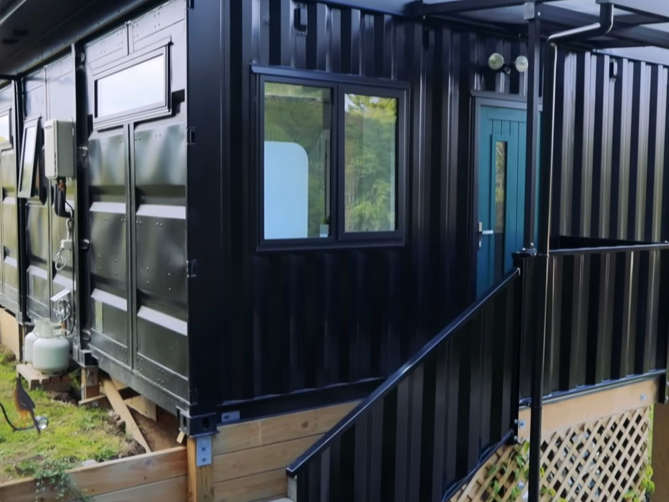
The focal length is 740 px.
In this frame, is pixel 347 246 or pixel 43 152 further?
pixel 43 152

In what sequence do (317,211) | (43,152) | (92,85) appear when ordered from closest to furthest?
(317,211) < (92,85) < (43,152)

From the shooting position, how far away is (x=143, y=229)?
176 inches

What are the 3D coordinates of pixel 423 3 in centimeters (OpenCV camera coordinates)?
(56, -155, 466)

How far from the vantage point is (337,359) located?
4516 mm

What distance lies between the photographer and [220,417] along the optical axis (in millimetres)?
4030

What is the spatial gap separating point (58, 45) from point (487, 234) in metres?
3.64

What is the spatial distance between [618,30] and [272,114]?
94.8 inches

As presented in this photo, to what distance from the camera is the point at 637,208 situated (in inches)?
256

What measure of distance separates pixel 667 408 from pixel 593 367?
290 cm

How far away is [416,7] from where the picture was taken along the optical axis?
15.4ft

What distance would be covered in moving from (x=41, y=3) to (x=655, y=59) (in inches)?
196

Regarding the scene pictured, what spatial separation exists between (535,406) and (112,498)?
228cm

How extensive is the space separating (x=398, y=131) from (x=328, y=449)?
2.16 meters

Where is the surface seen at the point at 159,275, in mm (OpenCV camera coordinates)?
(-1011, 144, 4285)

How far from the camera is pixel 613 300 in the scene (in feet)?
15.6

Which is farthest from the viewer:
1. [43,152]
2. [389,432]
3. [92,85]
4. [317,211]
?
[43,152]

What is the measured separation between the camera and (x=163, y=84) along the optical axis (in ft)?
13.4

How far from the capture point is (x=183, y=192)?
3.93 m

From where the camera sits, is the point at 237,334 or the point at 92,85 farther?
the point at 92,85

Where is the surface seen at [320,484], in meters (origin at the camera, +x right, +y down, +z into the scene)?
(-0.06, 1.09, 3.46)

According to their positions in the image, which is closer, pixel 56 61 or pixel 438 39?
pixel 438 39

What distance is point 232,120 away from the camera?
399 centimetres
